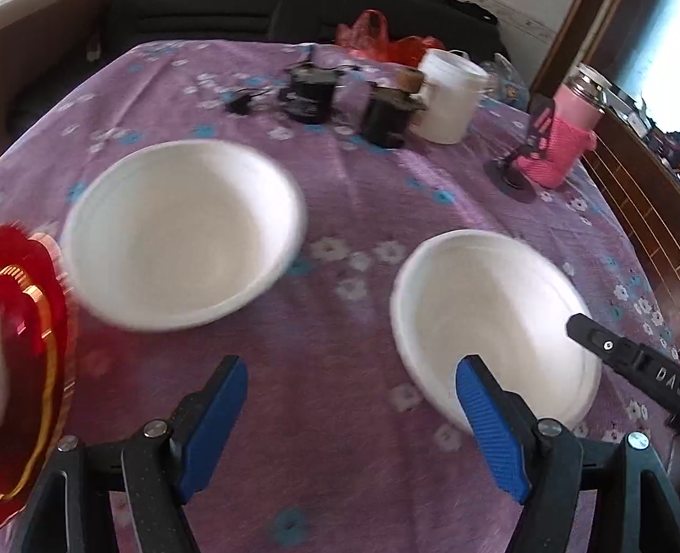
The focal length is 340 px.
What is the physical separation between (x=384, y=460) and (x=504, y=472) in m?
0.12

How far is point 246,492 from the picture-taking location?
5.74 inches

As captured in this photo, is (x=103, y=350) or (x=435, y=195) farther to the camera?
(x=435, y=195)

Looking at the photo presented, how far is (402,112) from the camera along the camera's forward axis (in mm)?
320

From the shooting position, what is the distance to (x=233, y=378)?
0.332 feet

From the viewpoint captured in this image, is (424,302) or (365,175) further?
(365,175)

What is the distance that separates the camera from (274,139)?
321 millimetres

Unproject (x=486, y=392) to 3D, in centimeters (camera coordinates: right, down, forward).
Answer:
(4.2, 3.4, 8.6)

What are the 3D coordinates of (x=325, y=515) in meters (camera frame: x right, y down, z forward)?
(-0.009, 0.128, 0.147)

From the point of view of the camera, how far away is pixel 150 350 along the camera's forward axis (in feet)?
0.58

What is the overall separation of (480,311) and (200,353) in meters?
0.19

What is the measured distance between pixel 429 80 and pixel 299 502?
41.1 cm

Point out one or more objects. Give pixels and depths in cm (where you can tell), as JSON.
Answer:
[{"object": "red bag", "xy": [375, 37], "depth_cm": 84.3}, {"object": "red gold-rimmed plate", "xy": [37, 370]}, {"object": "pink knit-covered bottle", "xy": [568, 141], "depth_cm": 33.0}, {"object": "phone stand", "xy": [514, 174], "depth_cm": 39.3}, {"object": "black charger", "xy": [309, 92], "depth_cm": 32.3}, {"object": "purple flowered tablecloth", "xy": [331, 337], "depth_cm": 21.1}]

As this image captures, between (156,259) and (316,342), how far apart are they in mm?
127

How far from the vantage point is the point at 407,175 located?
0.33 metres

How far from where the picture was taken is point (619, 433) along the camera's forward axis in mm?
199

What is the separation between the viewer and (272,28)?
1.02m

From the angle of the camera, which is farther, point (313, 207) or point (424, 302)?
point (313, 207)
